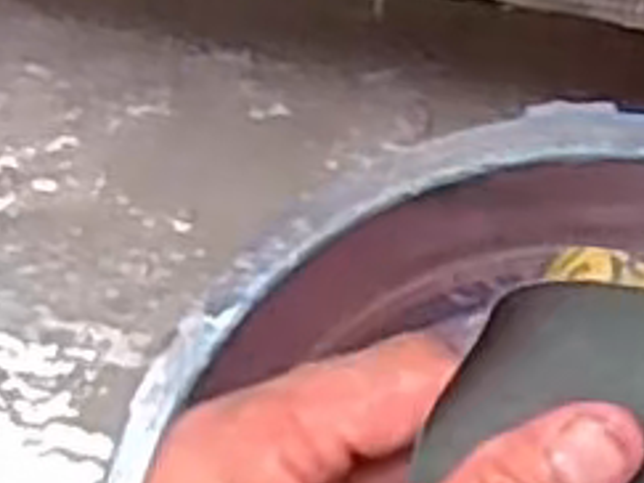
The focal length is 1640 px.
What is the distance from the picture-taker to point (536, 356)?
34.3cm

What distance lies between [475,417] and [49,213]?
1.289ft

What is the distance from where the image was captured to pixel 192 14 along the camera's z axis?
2.343ft

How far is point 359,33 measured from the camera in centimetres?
71.0

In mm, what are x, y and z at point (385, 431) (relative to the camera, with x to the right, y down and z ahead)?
(13, 40, 346)

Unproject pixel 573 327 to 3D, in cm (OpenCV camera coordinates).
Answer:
(5.2, 1.8, 34.0)

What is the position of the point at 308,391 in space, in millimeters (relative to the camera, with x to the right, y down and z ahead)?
(-3, 32, 349)

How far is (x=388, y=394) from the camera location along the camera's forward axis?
0.348 meters

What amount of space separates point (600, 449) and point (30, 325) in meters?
0.413

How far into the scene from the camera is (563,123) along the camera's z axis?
462 mm

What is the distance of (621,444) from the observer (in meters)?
0.328

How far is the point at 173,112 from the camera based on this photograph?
713 millimetres

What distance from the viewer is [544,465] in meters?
0.332

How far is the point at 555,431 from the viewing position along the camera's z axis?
0.332 meters
